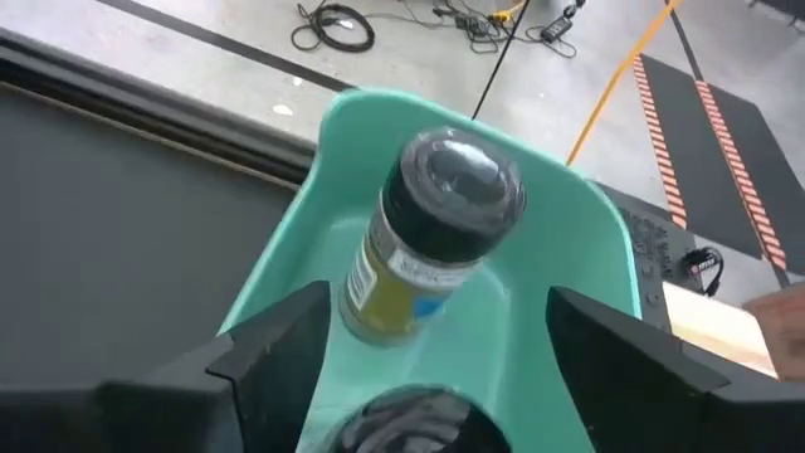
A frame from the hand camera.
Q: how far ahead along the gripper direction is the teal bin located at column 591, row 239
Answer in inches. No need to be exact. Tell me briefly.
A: Looks like 3 inches.
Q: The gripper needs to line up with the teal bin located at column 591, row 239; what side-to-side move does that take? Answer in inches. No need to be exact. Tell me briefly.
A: Approximately 3 inches to the right.
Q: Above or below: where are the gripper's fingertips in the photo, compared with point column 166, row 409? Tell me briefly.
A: The gripper's fingertips appear above point column 166, row 409 in the photo.
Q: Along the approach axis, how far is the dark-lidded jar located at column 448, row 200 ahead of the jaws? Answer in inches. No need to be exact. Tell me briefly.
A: 1 inch.
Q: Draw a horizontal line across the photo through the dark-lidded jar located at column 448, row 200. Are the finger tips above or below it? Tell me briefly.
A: The finger tips appear below the dark-lidded jar located at column 448, row 200 in the photo.
